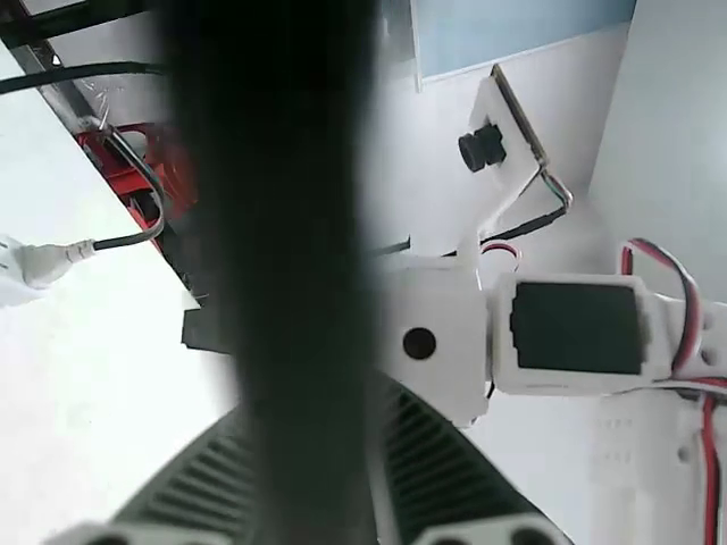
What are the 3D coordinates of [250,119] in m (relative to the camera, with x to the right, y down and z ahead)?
(-0.016, -0.024, 0.083)

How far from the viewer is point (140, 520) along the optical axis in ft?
0.25

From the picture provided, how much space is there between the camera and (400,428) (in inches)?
4.07

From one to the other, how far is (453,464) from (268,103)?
0.230ft

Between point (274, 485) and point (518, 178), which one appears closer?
point (274, 485)

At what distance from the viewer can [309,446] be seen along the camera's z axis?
0.317 feet

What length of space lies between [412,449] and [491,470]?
0.048ft

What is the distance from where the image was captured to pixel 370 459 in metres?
0.10

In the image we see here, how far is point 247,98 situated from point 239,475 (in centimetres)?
6.4

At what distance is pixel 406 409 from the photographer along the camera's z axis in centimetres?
10.8

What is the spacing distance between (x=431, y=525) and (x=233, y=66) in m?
0.08

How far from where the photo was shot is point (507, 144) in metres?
0.21

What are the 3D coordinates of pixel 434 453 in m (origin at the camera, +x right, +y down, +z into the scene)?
(0.015, 0.035, 0.096)

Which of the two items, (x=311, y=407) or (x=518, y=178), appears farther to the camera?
(x=518, y=178)

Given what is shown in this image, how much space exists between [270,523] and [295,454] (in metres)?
0.01

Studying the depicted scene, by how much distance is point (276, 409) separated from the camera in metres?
0.10

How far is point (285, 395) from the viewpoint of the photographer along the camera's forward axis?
0.322 ft

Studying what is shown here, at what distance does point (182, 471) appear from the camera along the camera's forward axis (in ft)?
0.29

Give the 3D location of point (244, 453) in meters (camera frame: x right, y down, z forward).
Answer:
(-0.020, 0.034, 0.095)

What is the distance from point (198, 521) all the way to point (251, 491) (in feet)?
0.04
